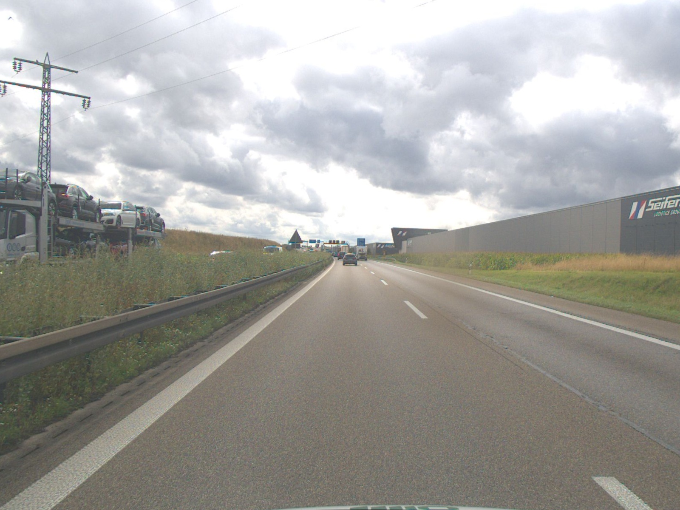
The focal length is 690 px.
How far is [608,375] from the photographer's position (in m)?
8.74

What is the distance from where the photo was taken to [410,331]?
1352 cm

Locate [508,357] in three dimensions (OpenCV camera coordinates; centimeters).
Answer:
(253, 146, 1025)

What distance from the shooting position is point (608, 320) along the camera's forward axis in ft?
53.6

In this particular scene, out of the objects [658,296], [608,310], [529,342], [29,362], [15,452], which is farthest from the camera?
[658,296]

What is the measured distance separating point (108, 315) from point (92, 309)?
7.2 inches

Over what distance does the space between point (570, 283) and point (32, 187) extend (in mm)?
23958

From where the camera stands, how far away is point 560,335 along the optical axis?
1316 cm

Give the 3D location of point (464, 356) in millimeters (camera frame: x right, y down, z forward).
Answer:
(1895, 1469, 10355)

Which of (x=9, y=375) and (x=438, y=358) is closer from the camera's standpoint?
(x=9, y=375)

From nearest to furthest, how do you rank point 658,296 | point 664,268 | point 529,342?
point 529,342 < point 658,296 < point 664,268

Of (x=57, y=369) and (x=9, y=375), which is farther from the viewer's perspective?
(x=57, y=369)

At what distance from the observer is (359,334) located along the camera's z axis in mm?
13195

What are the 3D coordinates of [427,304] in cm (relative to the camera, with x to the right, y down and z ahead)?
(268, 145, 2091)

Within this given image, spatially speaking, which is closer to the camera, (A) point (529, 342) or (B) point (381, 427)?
(B) point (381, 427)

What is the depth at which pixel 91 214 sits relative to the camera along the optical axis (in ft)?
96.6

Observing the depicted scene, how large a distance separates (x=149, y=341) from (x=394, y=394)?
4104 mm

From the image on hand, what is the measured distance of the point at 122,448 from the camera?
5464 millimetres

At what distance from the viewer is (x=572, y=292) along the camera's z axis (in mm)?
26714

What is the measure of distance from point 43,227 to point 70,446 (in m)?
20.5

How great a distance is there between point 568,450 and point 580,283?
2820cm

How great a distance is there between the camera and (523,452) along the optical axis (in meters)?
5.28

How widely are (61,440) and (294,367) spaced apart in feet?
12.6
